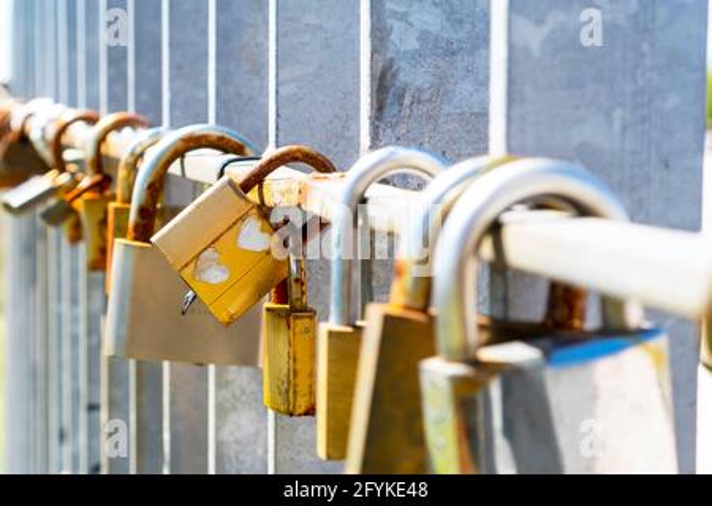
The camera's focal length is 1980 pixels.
In this photo, of the padlock shackle at (x=484, y=219) and the surface at (x=507, y=43), the one closer to the camera is the padlock shackle at (x=484, y=219).
In this photo, of the surface at (x=345, y=247) and the silver padlock at (x=540, y=373), the one closer to the camera is the silver padlock at (x=540, y=373).
The rusty padlock at (x=418, y=340) has a depth from the camera of 42.1 centimeters.
The straight-line distance between the rusty padlock at (x=418, y=340) and the padlock shackle at (x=484, y=219) is 3.8 centimeters.
The surface at (x=649, y=373) appears at a camera distance of 39.1 centimeters.
The camera sees the surface at (x=390, y=424) at a depth of 42.3 centimeters.
